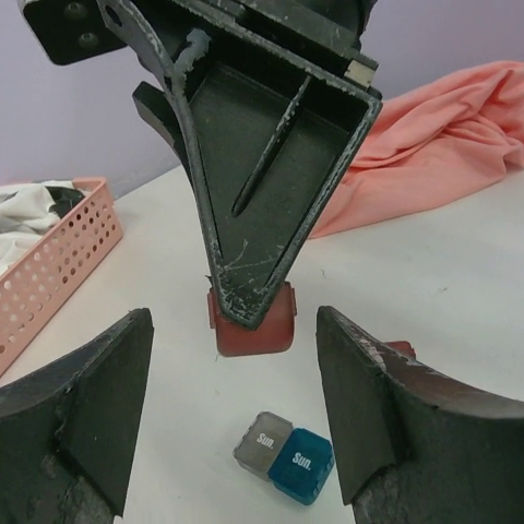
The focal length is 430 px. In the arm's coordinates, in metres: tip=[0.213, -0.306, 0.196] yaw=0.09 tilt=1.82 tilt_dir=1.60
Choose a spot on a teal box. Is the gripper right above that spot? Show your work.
Teal box: pixel (299, 466)
Going straight down, the gripper lands at: (233, 316)
Error right in the image ~ 0.003 m
Error up in the image ~ 0.029 m (measured parallel to the ground, though from here the point appears below the landing spot)
Image right, in the arm's axes = (cos(yaw), sin(yaw)) = (cos(0.09), sin(0.09)) = (0.996, 0.090)
Image up, in the arm's axes = (-sin(yaw), cos(yaw)) = (-0.090, 0.996)
Move = error right * image right + error up * image up = 0.003 * (0.996, 0.090) + 0.029 * (-0.090, 0.996) = (0.000, 0.029) m
Target = tip + move = (0.213, -0.306) + (0.000, 0.029) = (0.213, -0.277) m
Distance to move = sqrt(0.000**2 + 0.029**2) = 0.029 m
Lined up (within 0.02 m)? 0.029 >= 0.02, so no
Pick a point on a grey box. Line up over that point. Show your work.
Grey box: pixel (263, 442)
Going straight down, the gripper lands at: (233, 316)
Error right in the image ~ -0.019 m (measured parallel to the ground, though from here the point appears right of the landing spot)
Error up in the image ~ 0.048 m (measured parallel to the ground, though from here the point appears below the landing spot)
Image right, in the arm's axes = (cos(yaw), sin(yaw)) = (cos(0.09), sin(0.09)) = (0.996, 0.090)
Image up, in the arm's axes = (-sin(yaw), cos(yaw)) = (-0.090, 0.996)
Move = error right * image right + error up * image up = -0.019 * (0.996, 0.090) + 0.048 * (-0.090, 0.996) = (-0.023, 0.046) m
Target = tip + move = (0.213, -0.306) + (-0.023, 0.046) = (0.190, -0.260) m
Distance to move = sqrt((-0.023)**2 + 0.046**2) = 0.051 m
Lined up to begin with (within 0.02 m)? 0.051 >= 0.02, so no
